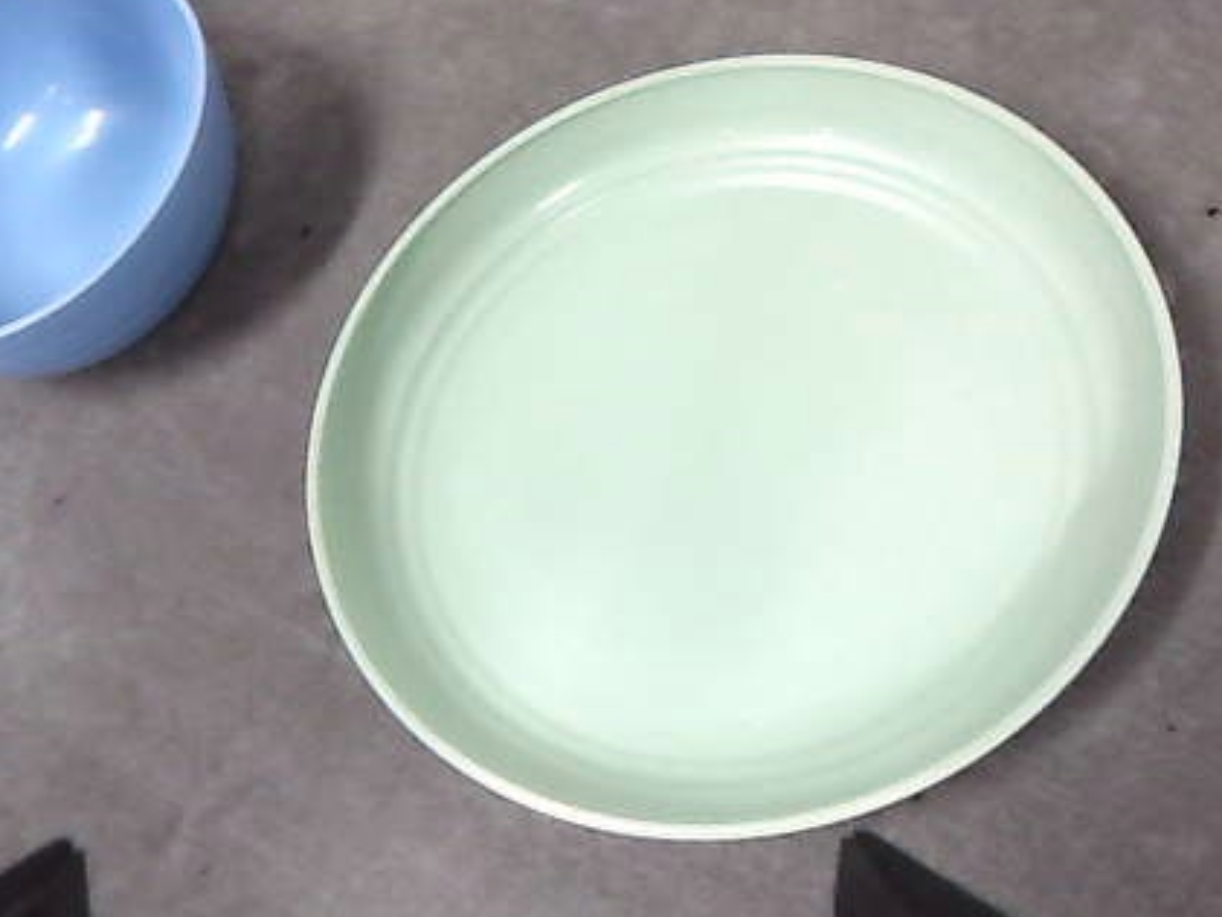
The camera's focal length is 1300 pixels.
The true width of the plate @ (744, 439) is 198 millimeters.
